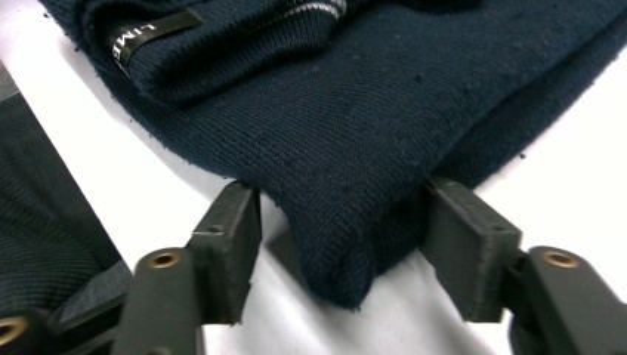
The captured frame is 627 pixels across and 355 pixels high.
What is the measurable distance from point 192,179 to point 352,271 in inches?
2.85

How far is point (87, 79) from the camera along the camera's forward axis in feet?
0.527

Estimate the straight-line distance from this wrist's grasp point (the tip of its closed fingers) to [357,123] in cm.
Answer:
2.6

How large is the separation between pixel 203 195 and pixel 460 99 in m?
0.095

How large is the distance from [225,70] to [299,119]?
1.37 inches

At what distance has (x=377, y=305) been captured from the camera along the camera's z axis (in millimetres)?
101

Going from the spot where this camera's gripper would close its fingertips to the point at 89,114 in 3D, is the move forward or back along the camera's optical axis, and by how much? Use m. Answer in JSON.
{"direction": "forward", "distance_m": 0.037}

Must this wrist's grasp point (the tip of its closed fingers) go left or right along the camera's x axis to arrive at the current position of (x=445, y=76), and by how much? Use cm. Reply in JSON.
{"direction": "right", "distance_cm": 3.7}

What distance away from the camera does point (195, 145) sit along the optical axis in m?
0.110

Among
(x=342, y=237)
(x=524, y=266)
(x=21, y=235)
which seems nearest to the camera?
(x=524, y=266)

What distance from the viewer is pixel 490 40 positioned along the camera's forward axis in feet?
0.406

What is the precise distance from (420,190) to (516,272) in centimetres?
3.3

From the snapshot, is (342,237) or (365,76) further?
(365,76)

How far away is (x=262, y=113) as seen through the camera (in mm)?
112

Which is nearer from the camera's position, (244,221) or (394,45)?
(244,221)

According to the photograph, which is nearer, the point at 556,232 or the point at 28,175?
the point at 556,232

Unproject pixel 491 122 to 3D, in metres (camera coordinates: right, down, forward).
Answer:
(0.068, -0.021, 0.121)

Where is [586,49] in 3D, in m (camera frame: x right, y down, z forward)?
(0.117, -0.055, 0.137)

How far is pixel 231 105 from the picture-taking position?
0.378 ft

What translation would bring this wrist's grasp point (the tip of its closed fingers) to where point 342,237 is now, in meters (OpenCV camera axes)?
(-0.001, 0.010, -0.024)

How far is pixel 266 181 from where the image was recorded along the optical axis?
0.086 meters

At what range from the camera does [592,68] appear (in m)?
0.135

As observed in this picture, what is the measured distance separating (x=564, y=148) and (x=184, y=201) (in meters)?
0.145

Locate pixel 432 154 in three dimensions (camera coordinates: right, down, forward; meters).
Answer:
(0.033, -0.006, 0.088)

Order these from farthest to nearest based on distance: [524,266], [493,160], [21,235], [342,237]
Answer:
[21,235] → [493,160] → [342,237] → [524,266]

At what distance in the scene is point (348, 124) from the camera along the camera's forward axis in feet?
0.345

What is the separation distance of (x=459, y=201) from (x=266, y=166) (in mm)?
49
